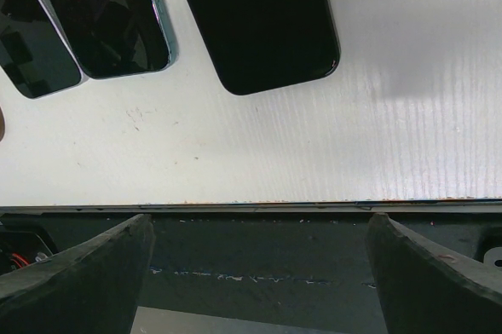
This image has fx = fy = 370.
how far left-right is the black phone at (260, 6) relative to the hand Left by 0.1 cm.
If the end effector travels 5 cm straight along where it's pointed, does it stop short of the black phone at (260, 6)? Yes or no? Yes.
